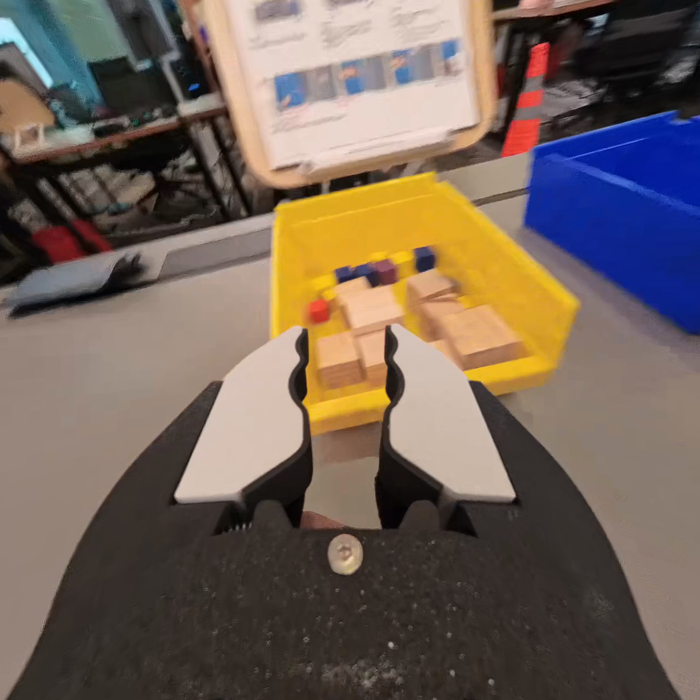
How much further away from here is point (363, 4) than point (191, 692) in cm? 31.4 cm.
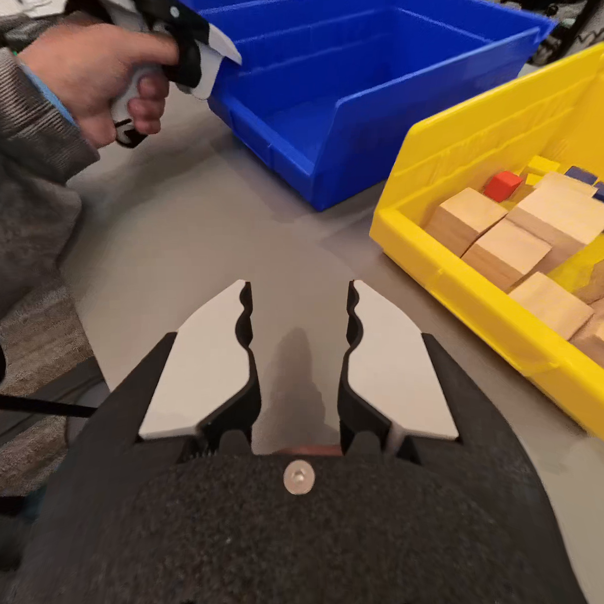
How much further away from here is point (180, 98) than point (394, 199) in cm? 18.2 cm.
